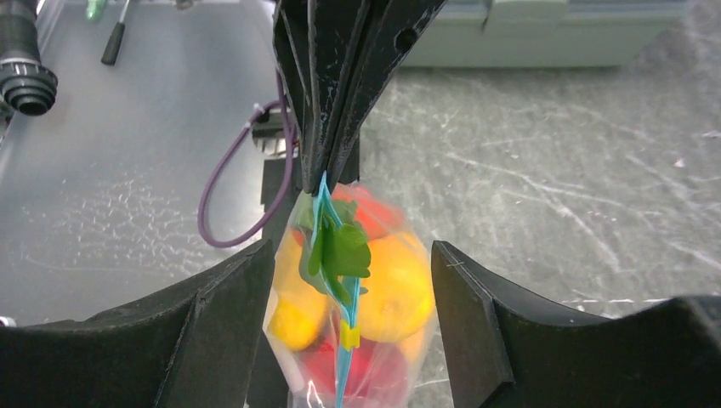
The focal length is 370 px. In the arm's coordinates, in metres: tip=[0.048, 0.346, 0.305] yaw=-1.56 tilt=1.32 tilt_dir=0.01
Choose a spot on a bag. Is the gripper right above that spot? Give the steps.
Bag: at (349, 329)
Going straight down, the gripper lands at: (355, 262)
Gap right in the image ≈ -0.005 m
Gap up in the image ≈ -0.024 m
Image right, in the arm's axes = (cos(yaw), sin(yaw)) = (cos(-1.56), sin(-1.56)) = (0.011, -1.000)
Image up, in the arm's axes = (-sin(yaw), cos(yaw)) = (1.000, 0.011)
Move = gap right × image right + gap up × image up = -0.005 × (0.011, -1.000) + (-0.024) × (1.000, 0.011) = (-0.024, 0.005) m
Goal = tip + move = (0.048, 0.346) + (-0.024, 0.005) = (0.024, 0.351) m
Length of the move = √((-0.024)² + 0.005²) = 0.025 m
Lined up (within 0.02 m)? 0.025 ≥ 0.02, so no
